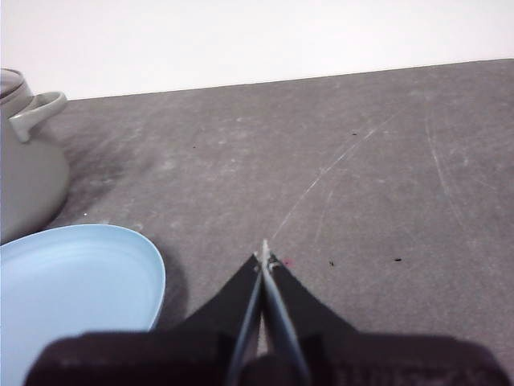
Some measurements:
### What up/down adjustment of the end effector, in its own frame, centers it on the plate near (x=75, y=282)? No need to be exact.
Down 4 inches.

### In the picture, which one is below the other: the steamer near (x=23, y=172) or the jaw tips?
The jaw tips.

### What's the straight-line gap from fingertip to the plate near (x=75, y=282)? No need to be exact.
9 inches.

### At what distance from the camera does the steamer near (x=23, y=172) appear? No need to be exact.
13 inches.

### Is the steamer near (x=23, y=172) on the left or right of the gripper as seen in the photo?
Left.

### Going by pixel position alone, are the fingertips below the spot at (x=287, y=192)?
Yes.

